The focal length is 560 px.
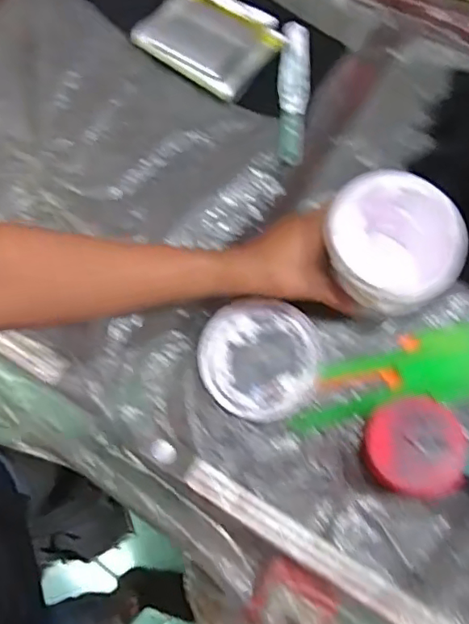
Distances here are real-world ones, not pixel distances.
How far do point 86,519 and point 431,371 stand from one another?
106.8 cm

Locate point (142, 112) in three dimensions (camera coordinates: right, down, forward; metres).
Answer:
(-0.118, -0.257, 0.716)

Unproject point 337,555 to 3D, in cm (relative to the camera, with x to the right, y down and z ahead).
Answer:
(10.5, 24.7, 57.9)

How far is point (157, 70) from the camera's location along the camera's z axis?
72.5cm

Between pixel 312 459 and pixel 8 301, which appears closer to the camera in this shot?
pixel 8 301

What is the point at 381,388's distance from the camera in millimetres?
613

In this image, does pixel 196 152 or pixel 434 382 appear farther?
pixel 196 152

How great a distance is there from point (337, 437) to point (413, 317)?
0.549 feet

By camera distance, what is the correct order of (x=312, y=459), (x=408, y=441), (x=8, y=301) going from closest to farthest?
(x=8, y=301), (x=408, y=441), (x=312, y=459)

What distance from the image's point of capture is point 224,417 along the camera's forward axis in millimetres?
615

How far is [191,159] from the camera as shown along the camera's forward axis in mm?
698

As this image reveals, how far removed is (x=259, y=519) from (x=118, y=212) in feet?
1.274

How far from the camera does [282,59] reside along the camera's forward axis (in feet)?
2.360

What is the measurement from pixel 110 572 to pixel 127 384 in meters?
0.962

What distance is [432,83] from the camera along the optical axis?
718 millimetres

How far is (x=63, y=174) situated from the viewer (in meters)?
0.696

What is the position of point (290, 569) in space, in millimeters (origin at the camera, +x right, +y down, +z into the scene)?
(57, 263, 585)

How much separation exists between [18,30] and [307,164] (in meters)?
0.426

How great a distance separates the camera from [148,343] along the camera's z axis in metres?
0.634

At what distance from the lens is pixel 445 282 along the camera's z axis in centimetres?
54.9

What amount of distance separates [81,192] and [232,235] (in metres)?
0.193

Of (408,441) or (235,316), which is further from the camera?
(235,316)

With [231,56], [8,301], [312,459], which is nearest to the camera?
[8,301]
